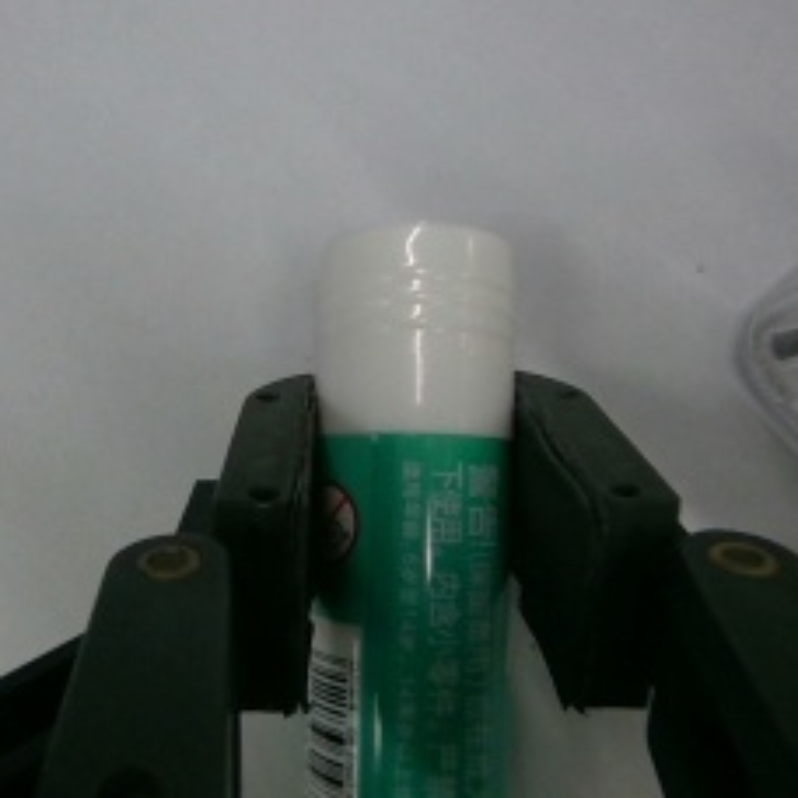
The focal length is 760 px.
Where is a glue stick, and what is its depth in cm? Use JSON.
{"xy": [411, 715], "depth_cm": 7.8}
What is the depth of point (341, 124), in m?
0.119
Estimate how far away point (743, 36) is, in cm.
11.5
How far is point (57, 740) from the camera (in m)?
0.050
